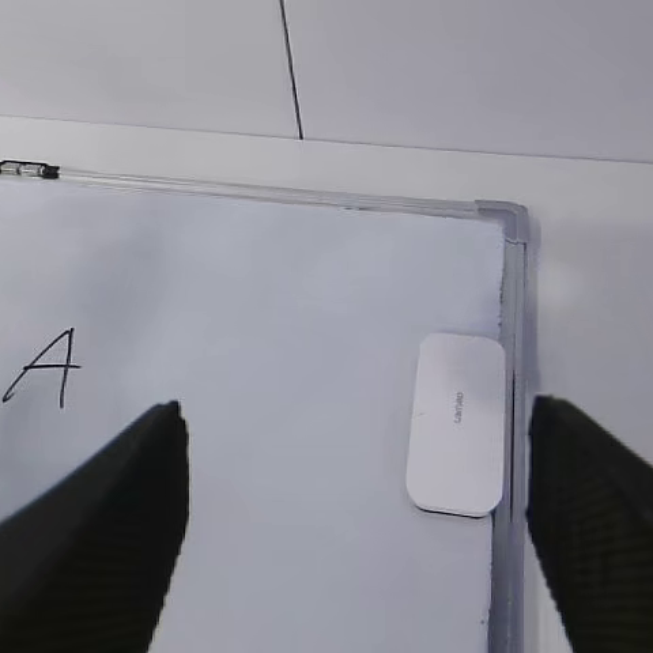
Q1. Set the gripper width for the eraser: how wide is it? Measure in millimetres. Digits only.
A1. 63

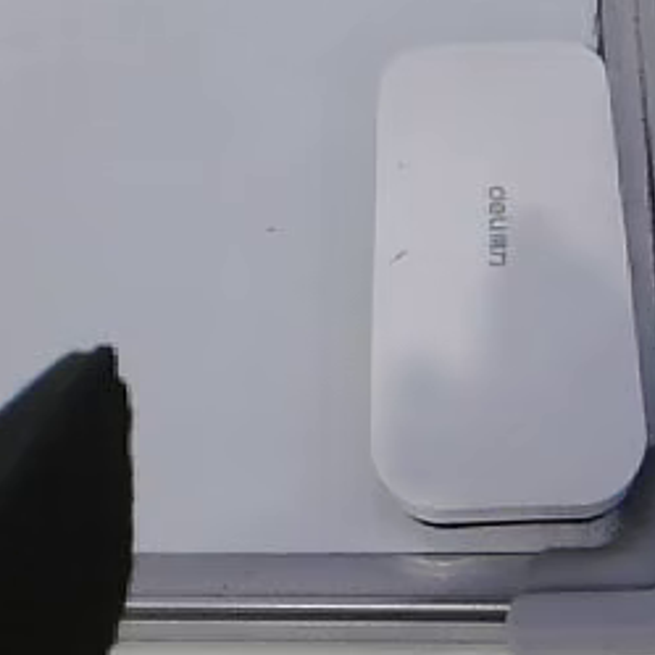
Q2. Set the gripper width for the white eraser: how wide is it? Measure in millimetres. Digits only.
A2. 62

